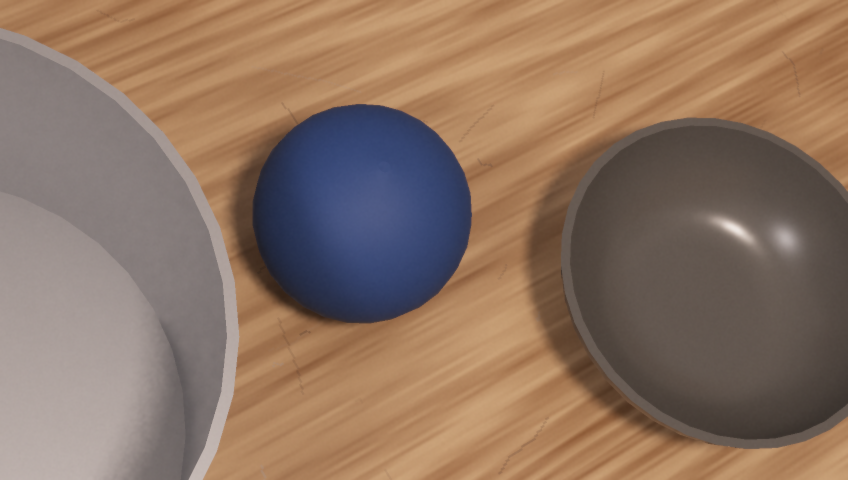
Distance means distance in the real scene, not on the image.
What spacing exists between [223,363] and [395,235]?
7.9 cm

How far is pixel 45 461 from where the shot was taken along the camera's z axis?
1.448 feet

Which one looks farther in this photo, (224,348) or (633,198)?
(633,198)

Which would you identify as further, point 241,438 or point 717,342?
point 717,342

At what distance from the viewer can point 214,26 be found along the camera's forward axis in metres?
0.514

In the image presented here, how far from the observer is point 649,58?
0.550m

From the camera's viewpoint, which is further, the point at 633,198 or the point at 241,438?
the point at 633,198

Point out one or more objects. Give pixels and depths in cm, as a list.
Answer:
- ball (362, 213): 42.9 cm

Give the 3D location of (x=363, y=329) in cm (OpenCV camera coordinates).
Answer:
(-1.9, 2.9, 48.4)

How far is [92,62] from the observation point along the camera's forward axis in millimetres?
499

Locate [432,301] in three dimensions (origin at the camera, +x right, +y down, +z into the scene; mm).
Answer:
(3, 20, 493)

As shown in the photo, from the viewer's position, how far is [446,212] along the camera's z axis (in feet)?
1.446

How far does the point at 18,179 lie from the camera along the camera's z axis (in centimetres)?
46.0

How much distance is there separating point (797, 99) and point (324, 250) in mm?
214

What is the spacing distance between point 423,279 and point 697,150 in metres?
0.122

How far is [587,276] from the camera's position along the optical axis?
19.54 inches

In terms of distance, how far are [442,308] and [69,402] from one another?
0.400ft

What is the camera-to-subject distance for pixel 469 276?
0.500m
